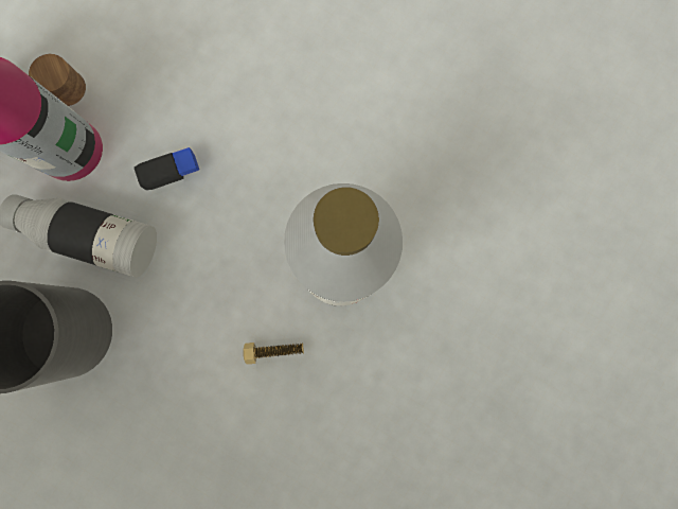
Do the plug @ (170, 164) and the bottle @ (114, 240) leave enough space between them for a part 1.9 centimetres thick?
Yes.
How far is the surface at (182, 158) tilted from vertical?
90°.
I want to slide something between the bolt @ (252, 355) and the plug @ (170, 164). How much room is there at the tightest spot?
15.7 centimetres.
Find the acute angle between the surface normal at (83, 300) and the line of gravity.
90°.
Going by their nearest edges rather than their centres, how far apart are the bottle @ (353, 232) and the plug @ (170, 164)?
11.8 centimetres.
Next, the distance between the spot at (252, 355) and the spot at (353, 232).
23.2 centimetres.
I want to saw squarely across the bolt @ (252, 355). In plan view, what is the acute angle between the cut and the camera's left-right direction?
80°.
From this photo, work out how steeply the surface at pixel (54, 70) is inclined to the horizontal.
0°.
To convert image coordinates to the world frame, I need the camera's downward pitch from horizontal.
83°.
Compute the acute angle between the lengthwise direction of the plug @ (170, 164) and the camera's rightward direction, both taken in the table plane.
20°.
